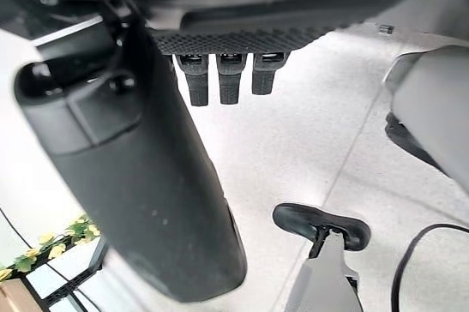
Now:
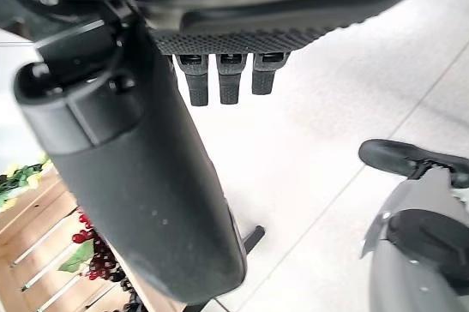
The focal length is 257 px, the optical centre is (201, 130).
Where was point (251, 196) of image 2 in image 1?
hidden
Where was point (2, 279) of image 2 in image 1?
out of view
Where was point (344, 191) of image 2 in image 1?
[296, 263]
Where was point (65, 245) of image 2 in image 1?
out of view
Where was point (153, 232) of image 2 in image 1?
on the gripper
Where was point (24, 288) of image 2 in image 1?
out of view
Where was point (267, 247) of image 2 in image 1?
out of view
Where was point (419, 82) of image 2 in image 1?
[335, 154]
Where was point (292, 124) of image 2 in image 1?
[236, 199]
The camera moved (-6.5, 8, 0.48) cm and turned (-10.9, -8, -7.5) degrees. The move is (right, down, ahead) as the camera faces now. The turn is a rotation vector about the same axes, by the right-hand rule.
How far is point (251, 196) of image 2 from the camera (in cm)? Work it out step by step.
Same point in image 1: hidden, so can't triangulate
Depth by eye ≈ 76.2 cm
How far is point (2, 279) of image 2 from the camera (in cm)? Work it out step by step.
Same point in image 1: out of view, so can't triangulate
Depth by eye ≈ 64.1 cm
